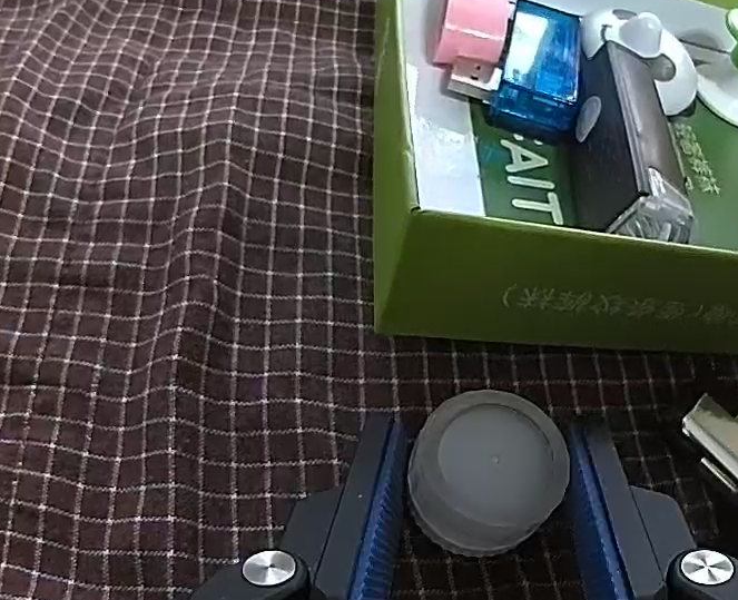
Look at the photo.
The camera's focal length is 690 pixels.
range to the round grey plastic cap	4.4 inches
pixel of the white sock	not in the image
the blue translucent card reader distance from lens	6.9 inches
shallow green cardboard box (x, y)	682,301
